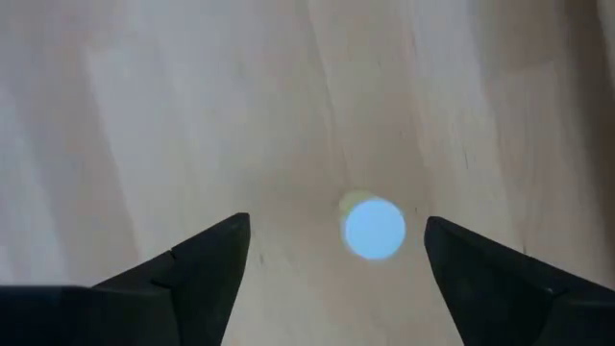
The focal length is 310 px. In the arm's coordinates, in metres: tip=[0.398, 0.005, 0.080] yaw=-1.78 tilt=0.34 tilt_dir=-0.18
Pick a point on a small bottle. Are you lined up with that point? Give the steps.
Small bottle: pixel (373, 229)
Going straight down, the gripper lands at: (328, 205)
Gap right in the picture ≈ 0.016 m
Gap up in the picture ≈ -0.004 m
Picture right, in the arm's axes = (cos(yaw), sin(yaw)) = (cos(-1.78), sin(-1.78)) = (-0.208, -0.978)
Picture up, in the arm's axes = (-sin(yaw), cos(yaw)) = (0.978, -0.208)
Move = gap right × picture right + gap up × picture up = 0.016 × (-0.208, -0.978) + (-0.004) × (0.978, -0.208) = (-0.007, -0.015) m
New position = tip + move = (0.398, 0.005) + (-0.007, -0.015) = (0.391, -0.010) m
Distance to move = √((-0.007)² + (-0.015)²) = 0.017 m
Lined up (within 0.02 m)? 0.017 < 0.02, so yes
